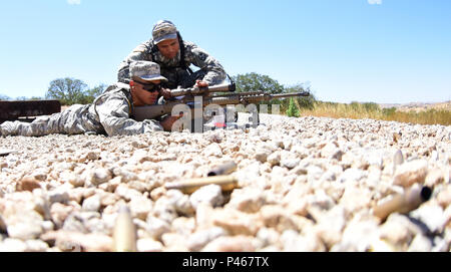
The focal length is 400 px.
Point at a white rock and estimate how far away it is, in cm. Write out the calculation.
Position in the image: (203, 238)
Opposite edges: (186, 245), (223, 229)
Size in the image = sqrt((223 - 186)**2 + (245 - 229)**2) = 40 px
Physical size ~ 2.4 cm
Distance = focal length * physical size / size in the image = 400 * 2.4 / 40 = 24.0 cm
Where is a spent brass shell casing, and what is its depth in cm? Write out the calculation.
Position in the image: (203, 182)
Opposite edges: (164, 186), (237, 181)
Size in the image = sqrt((237 - 164)**2 + (186 - 181)**2) = 73 px
Physical size ~ 5.0 cm
Distance = focal length * physical size / size in the image = 400 * 5.0 / 73 = 27.4 cm
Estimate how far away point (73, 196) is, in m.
0.28
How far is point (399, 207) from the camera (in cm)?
25.2
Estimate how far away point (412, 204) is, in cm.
25.4
